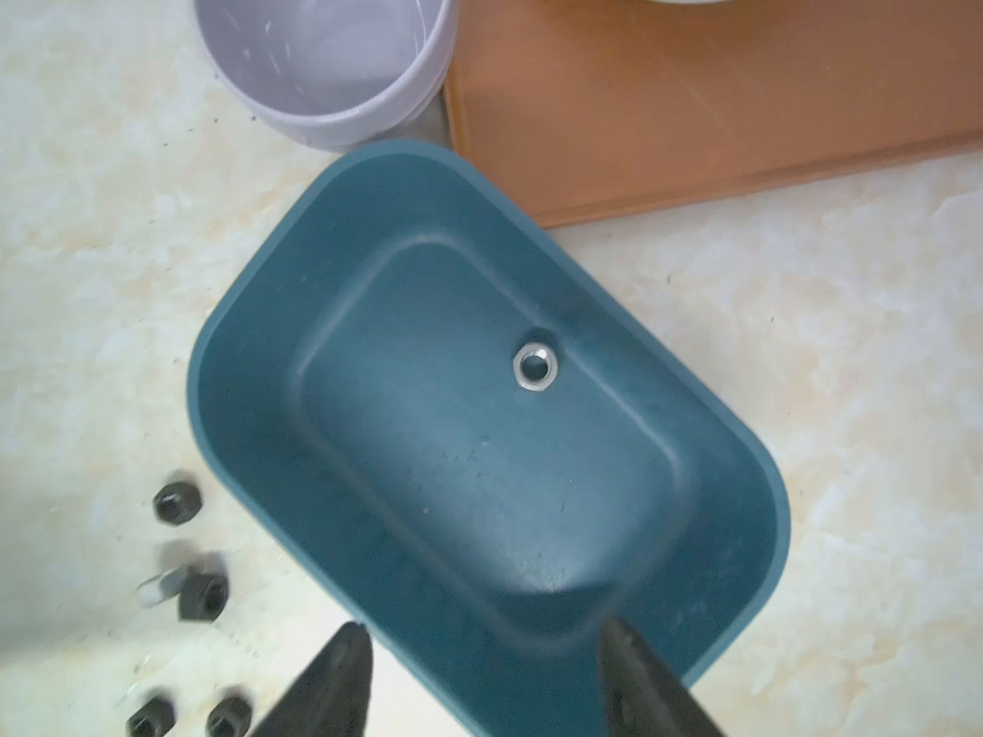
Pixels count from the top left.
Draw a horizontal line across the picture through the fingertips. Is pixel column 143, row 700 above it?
no
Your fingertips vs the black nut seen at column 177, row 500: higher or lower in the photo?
lower
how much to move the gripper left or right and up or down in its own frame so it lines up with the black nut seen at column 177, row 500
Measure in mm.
left: 182mm and down: 72mm
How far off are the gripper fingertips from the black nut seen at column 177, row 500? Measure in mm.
~232mm
